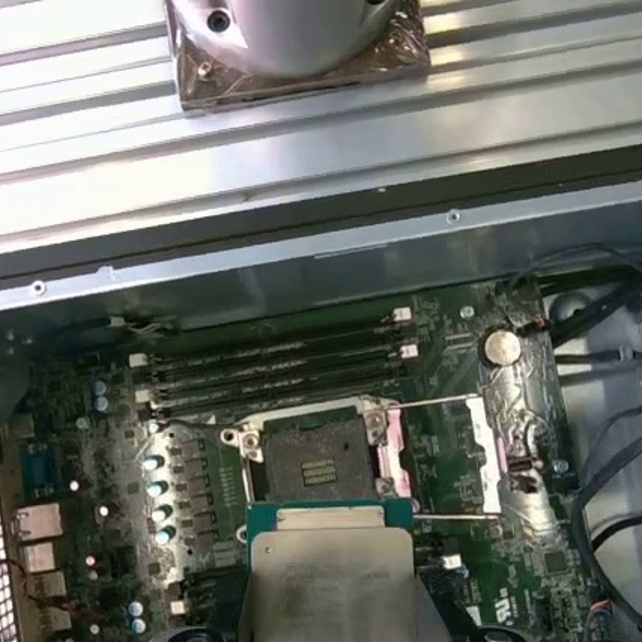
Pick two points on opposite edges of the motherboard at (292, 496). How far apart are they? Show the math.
Actual size ≈ 30.2 cm
Endpoints: (16, 527), (573, 465)
Apparent size = √((573 - 16)² + (527 - 465)²) = 560 px
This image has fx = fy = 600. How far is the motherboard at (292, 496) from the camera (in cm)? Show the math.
Depth = focal length × actual size / apparent size = 600 × 30.2 / 560 = 32.4 cm
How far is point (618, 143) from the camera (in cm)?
36.2
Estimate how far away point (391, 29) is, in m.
0.365
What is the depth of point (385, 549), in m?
0.156
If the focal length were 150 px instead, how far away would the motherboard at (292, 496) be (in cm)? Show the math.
Depth = focal length × actual size / apparent size = 150 × 30.2 / 560 = 8.1 cm
